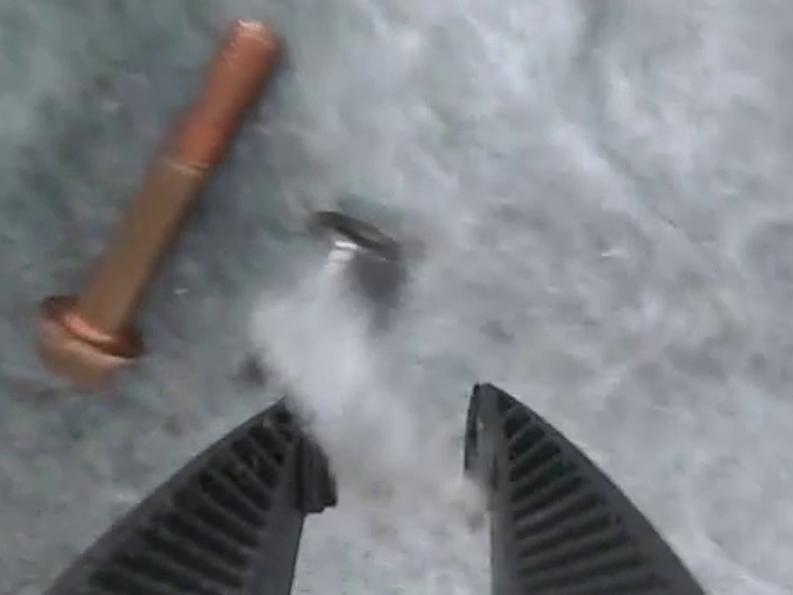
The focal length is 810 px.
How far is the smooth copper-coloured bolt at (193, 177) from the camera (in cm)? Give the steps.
Real size ≈ 7.4 cm
Edges: (59, 374), (282, 48)
Apparent size = √((282 - 59)² + (374 - 48)²) = 395 px
Depth = focal length · real size / apparent size = 810 · 7.4 / 395 = 15.2 cm
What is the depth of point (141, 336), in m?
0.165
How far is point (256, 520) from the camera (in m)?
0.101
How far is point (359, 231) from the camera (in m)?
0.159
